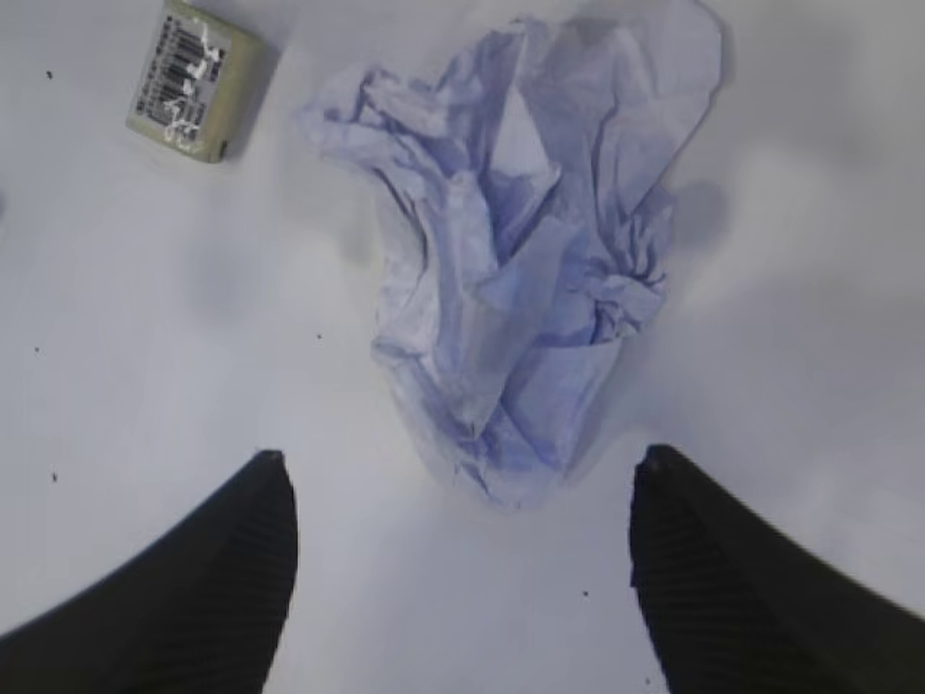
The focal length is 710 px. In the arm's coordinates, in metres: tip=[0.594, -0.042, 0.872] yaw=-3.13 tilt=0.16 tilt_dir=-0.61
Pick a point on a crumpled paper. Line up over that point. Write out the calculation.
Crumpled paper: pixel (529, 276)
Spot straight below the gripper: (472, 406)
Error right in the picture ~ 0.010 m
Error up in the picture ~ 0.027 m
Picture right, in the arm's axes = (cos(yaw), sin(yaw)) = (cos(-3.13), sin(-3.13)) = (-1.000, -0.012)
Picture up, in the arm's axes = (-sin(yaw), cos(yaw)) = (0.012, -1.000)
Move = error right * picture right + error up * picture up = 0.010 * (-1.000, -0.012) + 0.027 * (0.012, -1.000) = (-0.010, -0.027) m
Goal = tip + move = (0.594, -0.042) + (-0.010, -0.027) = (0.584, -0.069) m
Distance to move = sqrt((-0.010)**2 + (-0.027)**2) = 0.029 m
Lined up before the move (within 0.02 m)? 0.029 >= 0.02, so no
